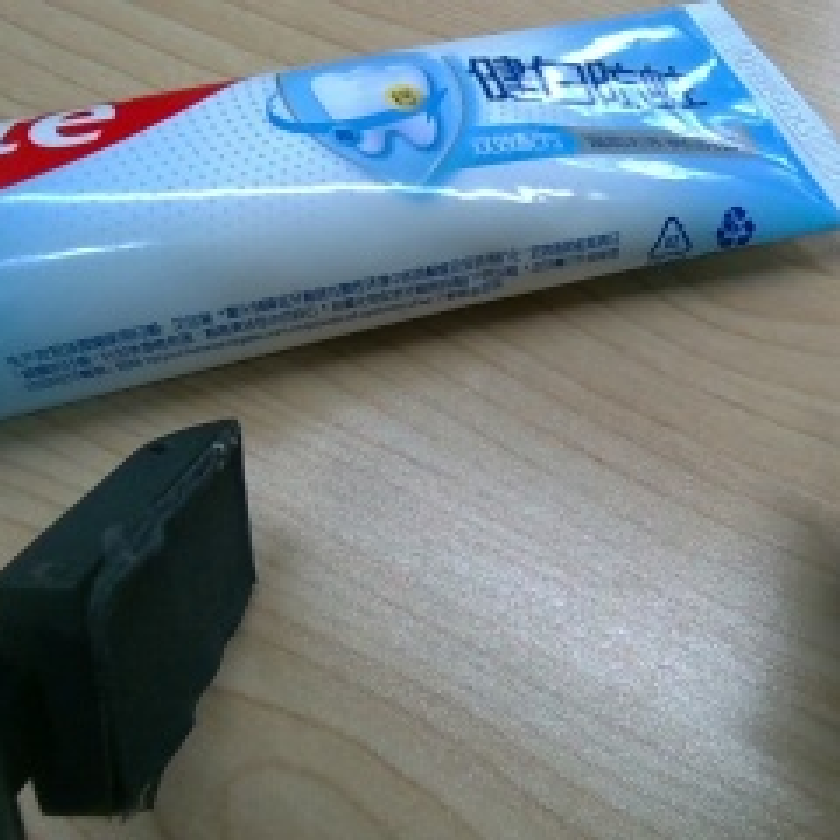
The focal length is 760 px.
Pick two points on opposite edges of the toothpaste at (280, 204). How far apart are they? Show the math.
True size ≈ 3.8 cm
Endpoints: (252, 77), (311, 336)
Size in pixels = √((311 - 252)² + (336 - 77)²) = 266 px
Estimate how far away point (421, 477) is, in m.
0.11
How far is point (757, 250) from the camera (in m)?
0.13
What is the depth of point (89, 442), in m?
0.11
